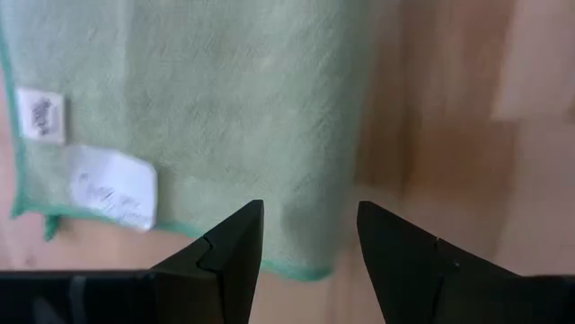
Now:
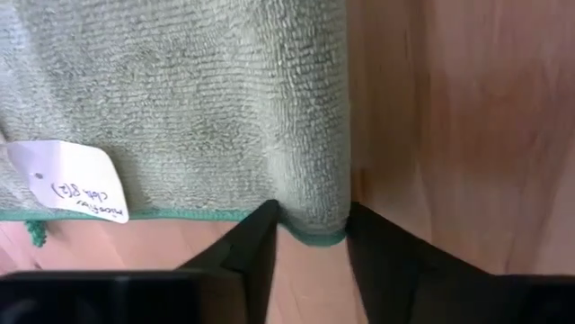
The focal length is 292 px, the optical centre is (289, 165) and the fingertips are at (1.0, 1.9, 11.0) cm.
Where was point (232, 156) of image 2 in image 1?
[254, 192]
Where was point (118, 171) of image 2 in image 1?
[155, 184]
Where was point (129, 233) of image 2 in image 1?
[140, 239]
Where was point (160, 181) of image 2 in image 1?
[189, 198]
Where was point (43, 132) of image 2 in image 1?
[104, 144]
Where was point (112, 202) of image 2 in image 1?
[141, 210]
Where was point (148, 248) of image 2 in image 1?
[151, 255]
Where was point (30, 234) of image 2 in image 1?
[45, 228]
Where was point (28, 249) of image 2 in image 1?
[31, 244]
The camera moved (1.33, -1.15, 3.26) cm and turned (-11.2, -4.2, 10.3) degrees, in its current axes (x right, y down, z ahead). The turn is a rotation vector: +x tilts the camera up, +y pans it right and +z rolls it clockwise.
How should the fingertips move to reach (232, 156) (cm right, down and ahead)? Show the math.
Match in image 1: (254, 192)
Lens distortion: small
With the camera's turn undone = (254, 192) rotated by (11.2, 4.2, -10.3) degrees = (276, 139)
Shift in x = 276 - 232 = 44 px
Pixels from centre = 276 - 289 = -13 px
Depth = (focal length * move right - pixels from centre * move ahead) / shift = (292 * 1.33 - (-13) * 3.26) / 44 = (388.36 - (-42.38)) / 44 = 430.74 / 44 = 9.8 cm
Right of the camera = (x - centre x) * depth / focal length = (232 - 289) * 9.8 / 292 = -1.9 cm
Down from the camera = (y - centre y) * depth / focal length = (156 - 165) * 9.8 / 292 = -0.3 cm
Offset = (right, down, depth) - fingertips = (-1.9, -0.3, 9.8) - (1.0, 1.9, 11.0) = (-2.9, -2.2, -1.2) cm
Between the fingers? no
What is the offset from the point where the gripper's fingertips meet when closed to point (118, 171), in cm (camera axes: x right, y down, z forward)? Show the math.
Match in image 1: (155, 184)
Lens distortion: small
With the camera's turn undone = (155, 184) rotated by (11.2, 4.2, -10.3) degrees = (180, 148)
Shift in x = 180 - 118 = 62 px
Pixels from centre = 180 - 289 = -109 px
Depth = (focal length * move right - pixels from centre * move ahead) / shift = (292 * 1.33 - (-109) * 3.26) / 62 = (388.36 - (-355.34)) / 62 = 743.7 / 62 = 12.0 cm
Right of the camera = (x - centre x) * depth / focal length = (118 - 289) * 12.0 / 292 = -7.0 cm
Down from the camera = (y - centre y) * depth / focal length = (171 - 165) * 12.0 / 292 = 0.2 cm
Offset = (right, down, depth) - fingertips = (-7.0, 0.2, 12.0) - (1.0, 1.9, 11.0) = (-8.0, -1.7, 1.0) cm
Between the fingers? no
